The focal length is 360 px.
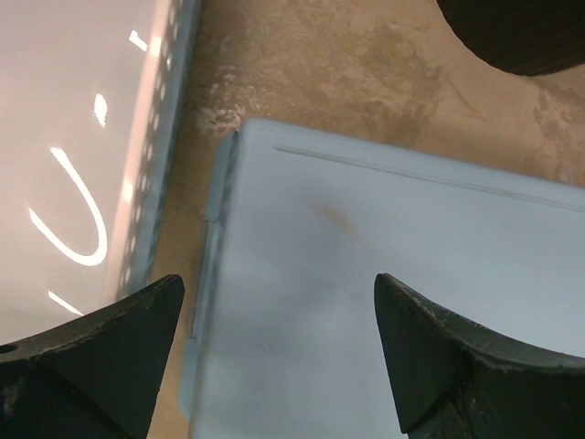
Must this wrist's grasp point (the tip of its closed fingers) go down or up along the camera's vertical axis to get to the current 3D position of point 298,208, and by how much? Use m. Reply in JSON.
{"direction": "up", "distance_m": 0.032}

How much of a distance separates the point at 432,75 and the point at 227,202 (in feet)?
0.67

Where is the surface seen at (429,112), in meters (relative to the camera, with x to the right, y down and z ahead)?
(0.104, -0.087, 0.280)

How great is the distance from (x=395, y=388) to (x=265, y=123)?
4.94 inches

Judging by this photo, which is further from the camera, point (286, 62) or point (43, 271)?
point (286, 62)

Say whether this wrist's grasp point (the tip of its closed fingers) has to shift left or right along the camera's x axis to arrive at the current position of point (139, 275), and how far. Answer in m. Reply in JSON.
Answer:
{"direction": "left", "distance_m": 0.066}

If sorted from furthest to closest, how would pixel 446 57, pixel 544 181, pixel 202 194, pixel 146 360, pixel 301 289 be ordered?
1. pixel 446 57
2. pixel 202 194
3. pixel 544 181
4. pixel 301 289
5. pixel 146 360

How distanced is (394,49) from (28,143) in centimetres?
26.0

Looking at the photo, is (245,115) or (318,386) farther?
(245,115)

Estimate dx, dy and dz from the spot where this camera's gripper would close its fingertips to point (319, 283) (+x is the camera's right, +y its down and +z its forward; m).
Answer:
(0.019, 0.006, 0.030)

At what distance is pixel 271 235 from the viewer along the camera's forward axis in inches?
6.80

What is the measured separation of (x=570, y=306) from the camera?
209 millimetres

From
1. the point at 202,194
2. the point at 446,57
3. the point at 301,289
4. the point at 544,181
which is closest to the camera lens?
the point at 301,289

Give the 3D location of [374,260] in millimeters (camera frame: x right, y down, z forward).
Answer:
(40, 19, 183)

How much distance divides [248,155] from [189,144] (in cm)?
9.4

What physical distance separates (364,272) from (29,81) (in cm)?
22.7

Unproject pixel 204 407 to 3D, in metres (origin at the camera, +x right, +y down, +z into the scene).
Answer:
(-0.045, 0.089, 0.169)

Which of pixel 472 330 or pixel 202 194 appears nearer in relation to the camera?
pixel 472 330

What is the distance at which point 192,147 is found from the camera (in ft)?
0.80

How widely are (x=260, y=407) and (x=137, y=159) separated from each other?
12.9 centimetres

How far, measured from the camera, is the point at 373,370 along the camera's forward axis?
0.607 ft

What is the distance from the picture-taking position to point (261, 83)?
0.831 feet

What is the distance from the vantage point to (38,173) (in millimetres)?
217

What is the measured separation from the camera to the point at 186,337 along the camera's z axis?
24.8cm

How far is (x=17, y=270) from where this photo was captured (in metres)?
0.22

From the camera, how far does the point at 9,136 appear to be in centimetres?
21.2

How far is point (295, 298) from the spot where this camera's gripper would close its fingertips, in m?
0.03
